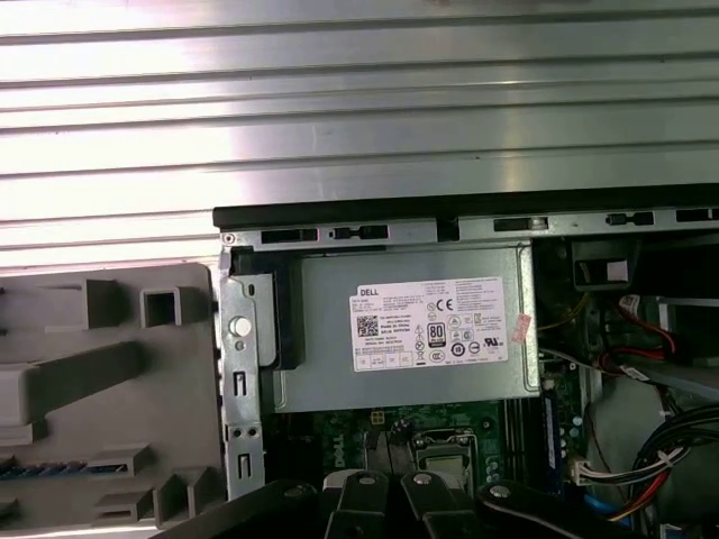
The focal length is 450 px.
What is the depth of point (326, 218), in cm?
21.1
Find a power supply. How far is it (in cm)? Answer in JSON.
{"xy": [404, 338], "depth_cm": 22.1}
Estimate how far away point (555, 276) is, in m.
0.374
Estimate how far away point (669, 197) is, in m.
0.215
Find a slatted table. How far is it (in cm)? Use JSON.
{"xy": [338, 112], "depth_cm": 38.3}
